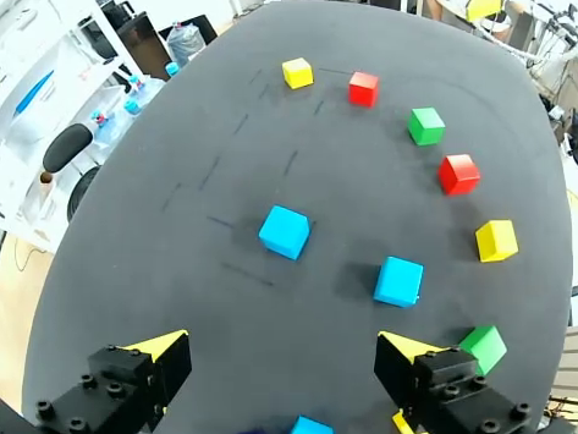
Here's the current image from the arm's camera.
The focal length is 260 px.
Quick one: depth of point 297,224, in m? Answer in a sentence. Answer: I'd estimate 0.205 m.
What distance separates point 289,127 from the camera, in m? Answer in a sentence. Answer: It's about 0.291 m away.
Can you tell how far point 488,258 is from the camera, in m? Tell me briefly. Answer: Estimated at 0.182 m.
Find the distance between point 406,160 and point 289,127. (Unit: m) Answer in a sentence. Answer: It comes to 0.138 m.
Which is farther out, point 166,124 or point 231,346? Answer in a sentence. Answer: Point 166,124 is farther.
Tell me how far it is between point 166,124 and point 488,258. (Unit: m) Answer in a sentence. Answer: The distance is about 0.432 m.
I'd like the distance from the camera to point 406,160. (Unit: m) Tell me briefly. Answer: Roughly 0.250 m from the viewpoint.
